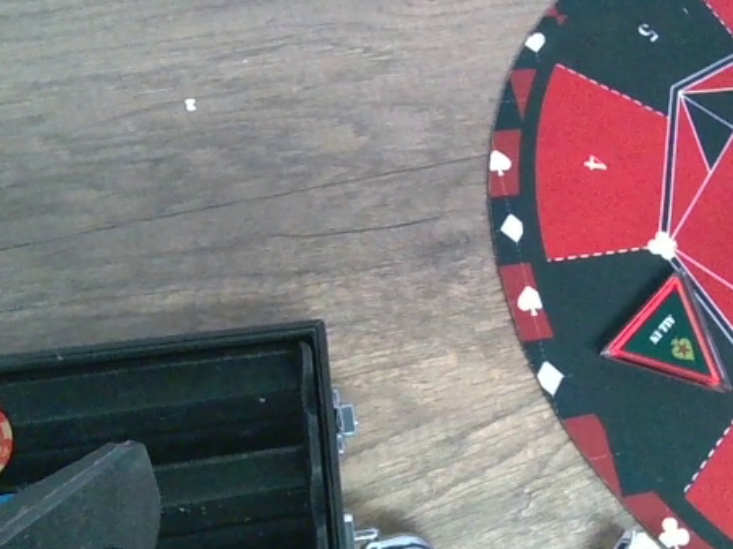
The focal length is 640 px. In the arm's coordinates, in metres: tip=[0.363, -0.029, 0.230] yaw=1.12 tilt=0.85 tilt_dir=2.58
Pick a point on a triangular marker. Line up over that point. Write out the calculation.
Triangular marker: at (662, 339)
Going straight down, the gripper lands at: (387, 509)
Offset right in the image ≈ 0.145 m
Offset up in the image ≈ 0.084 m
Image right, in the arm's axes = (cos(yaw), sin(yaw)) = (cos(1.12), sin(1.12)) = (0.436, 0.900)
Image up, in the arm's axes = (-sin(yaw), cos(yaw)) = (-0.900, 0.436)
Move = offset right × image right + offset up × image up = 0.145 × (0.436, 0.900) + 0.084 × (-0.900, 0.436) = (-0.012, 0.167) m
Goal = tip + move = (0.363, -0.029) + (-0.012, 0.167) = (0.351, 0.138) m
Length of the move = √((-0.012)² + 0.167²) = 0.167 m
Lined up to begin with (within 0.02 m)? 0.167 ≥ 0.02, so no
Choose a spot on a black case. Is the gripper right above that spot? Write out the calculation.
Black case: at (228, 410)
Going straight down, the gripper lands at: (387, 509)
Offset right in the image ≈ -0.075 m
Offset up in the image ≈ 0.042 m
Image right, in the arm's axes = (cos(yaw), sin(yaw)) = (cos(1.12), sin(1.12)) = (0.436, 0.900)
Image up, in the arm's axes = (-sin(yaw), cos(yaw)) = (-0.900, 0.436)
Move = offset right × image right + offset up × image up = -0.075 × (0.436, 0.900) + 0.042 × (-0.900, 0.436) = (-0.071, -0.049) m
Goal = tip + move = (0.363, -0.029) + (-0.071, -0.049) = (0.292, -0.078) m
Length of the move = √((-0.071)² + (-0.049)²) = 0.086 m
Lined up (within 0.02 m)? 0.086 ≥ 0.02, so no
